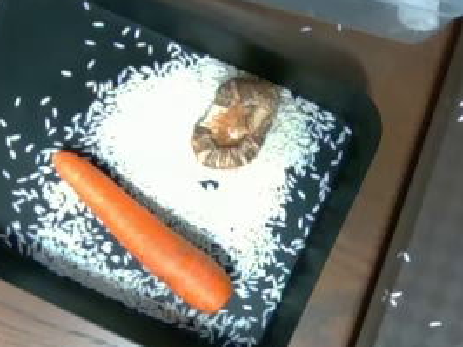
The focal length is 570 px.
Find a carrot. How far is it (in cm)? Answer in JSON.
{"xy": [167, 255], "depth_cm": 33.8}
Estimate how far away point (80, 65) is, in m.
0.367
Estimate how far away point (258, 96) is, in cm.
34.9
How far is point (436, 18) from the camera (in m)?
0.320
